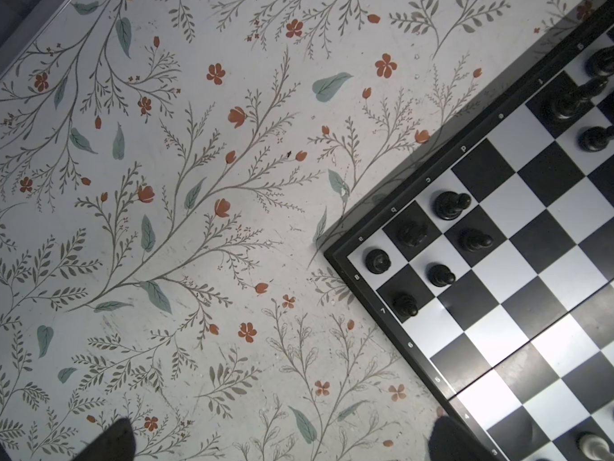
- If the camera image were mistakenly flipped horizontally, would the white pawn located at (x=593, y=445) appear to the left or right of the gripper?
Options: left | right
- left
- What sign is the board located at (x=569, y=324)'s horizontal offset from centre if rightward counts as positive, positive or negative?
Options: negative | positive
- positive
